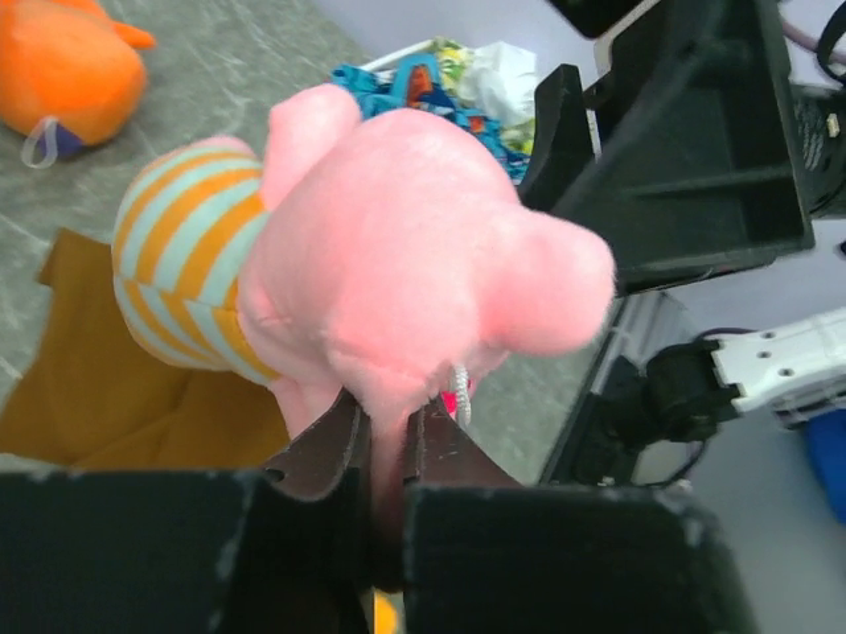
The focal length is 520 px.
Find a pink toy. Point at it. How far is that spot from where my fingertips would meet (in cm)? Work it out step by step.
Where the fingertips would meet: at (400, 381), depth ≈ 14.9 cm
Pink toy: at (398, 264), depth ≈ 10.8 cm
Forward = object depth − fingertip depth = 10.8 − 14.9 = -4.1 cm
Right of the fingertips ≈ 0.1 cm
Down from the fingertips ≈ -2.9 cm
Total distance = √(forward² + right² + down²) = √((-4.1)² + 0.1² + (-2.9)²) = 5.0 cm
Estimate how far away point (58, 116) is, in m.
0.40
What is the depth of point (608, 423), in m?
0.57
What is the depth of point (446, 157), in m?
0.12
